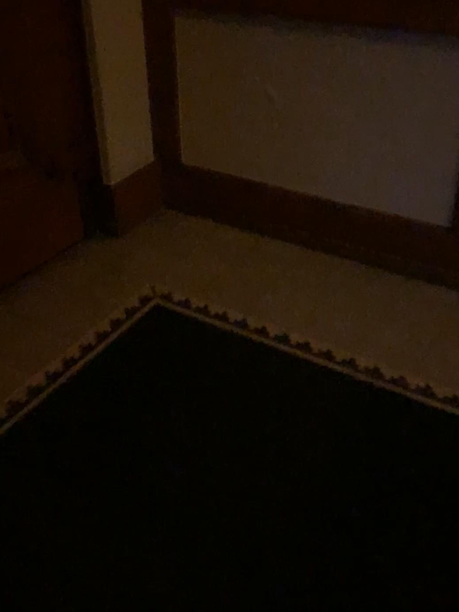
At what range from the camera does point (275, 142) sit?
2.69m

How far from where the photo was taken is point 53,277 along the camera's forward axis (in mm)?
2667

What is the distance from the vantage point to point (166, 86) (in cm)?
281

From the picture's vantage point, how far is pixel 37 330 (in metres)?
2.38

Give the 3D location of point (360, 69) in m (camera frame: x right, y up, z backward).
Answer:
(0.45, 0.80, -2.36)

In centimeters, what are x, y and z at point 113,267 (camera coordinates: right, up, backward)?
(-46, 15, -272)

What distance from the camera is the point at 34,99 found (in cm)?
239

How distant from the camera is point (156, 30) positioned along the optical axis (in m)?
2.68

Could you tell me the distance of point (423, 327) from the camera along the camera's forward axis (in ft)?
7.83

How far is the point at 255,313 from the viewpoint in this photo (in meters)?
2.47

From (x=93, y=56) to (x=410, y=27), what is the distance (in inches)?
43.8

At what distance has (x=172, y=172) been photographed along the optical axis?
2997 millimetres

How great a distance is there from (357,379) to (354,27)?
1.15 metres

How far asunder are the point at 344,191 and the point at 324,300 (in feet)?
1.42

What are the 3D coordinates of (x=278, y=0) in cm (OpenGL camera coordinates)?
(17, 105, -235)
